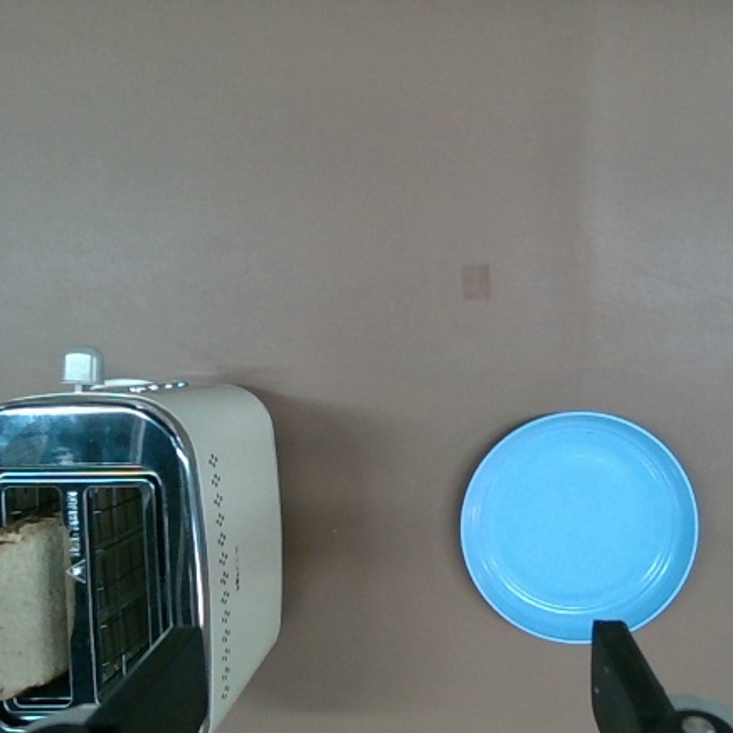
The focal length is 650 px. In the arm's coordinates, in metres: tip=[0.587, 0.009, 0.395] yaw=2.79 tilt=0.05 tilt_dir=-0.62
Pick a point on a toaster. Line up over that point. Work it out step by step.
Toaster: pixel (157, 473)
Spot straight below the gripper: (456, 424)
Offset right in the picture ~ -0.176 m
Offset up in the picture ~ -0.003 m
Picture right, in the arm's axes = (cos(yaw), sin(yaw)) = (cos(2.79), sin(2.79)) = (-0.939, 0.344)
Picture up, in the arm's axes = (-sin(yaw), cos(yaw)) = (-0.344, -0.939)
Move = offset right * picture right + offset up * picture up = -0.176 * (-0.939, 0.344) + (-0.003) * (-0.344, -0.939) = (0.166, -0.058) m
Goal = tip + move = (0.587, 0.009) + (0.166, -0.058) = (0.753, -0.049) m
Length of the move = sqrt(0.166**2 + (-0.058)**2) = 0.176 m
Lined up already (within 0.02 m)? 0.176 >= 0.02, so no
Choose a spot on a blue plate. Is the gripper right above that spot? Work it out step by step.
Blue plate: pixel (579, 511)
Spot straight below the gripper: (456, 424)
Offset right in the picture ~ 0.105 m
Offset up in the picture ~ -0.077 m
Picture right, in the arm's axes = (cos(yaw), sin(yaw)) = (cos(2.79), sin(2.79)) = (-0.939, 0.344)
Picture up, in the arm's axes = (-sin(yaw), cos(yaw)) = (-0.344, -0.939)
Move = offset right * picture right + offset up * picture up = 0.105 * (-0.939, 0.344) + (-0.077) * (-0.344, -0.939) = (-0.072, 0.108) m
Goal = tip + move = (0.587, 0.009) + (-0.072, 0.108) = (0.515, 0.117) m
Length of the move = sqrt((-0.072)**2 + 0.108**2) = 0.130 m
Lined up (within 0.02 m)? 0.130 >= 0.02, so no
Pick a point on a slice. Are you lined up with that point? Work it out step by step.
Slice: pixel (7, 587)
Spot straight below the gripper: (456, 424)
Offset right in the picture ~ -0.259 m
Offset up in the picture ~ -0.065 m
Picture right, in the arm's axes = (cos(yaw), sin(yaw)) = (cos(2.79), sin(2.79)) = (-0.939, 0.344)
Picture up, in the arm's axes = (-sin(yaw), cos(yaw)) = (-0.344, -0.939)
Move = offset right * picture right + offset up * picture up = -0.259 * (-0.939, 0.344) + (-0.065) * (-0.344, -0.939) = (0.266, -0.028) m
Goal = tip + move = (0.587, 0.009) + (0.266, -0.028) = (0.853, -0.019) m
Length of the move = sqrt(0.266**2 + (-0.028)**2) = 0.267 m
Lined up (within 0.02 m)? 0.267 >= 0.02, so no
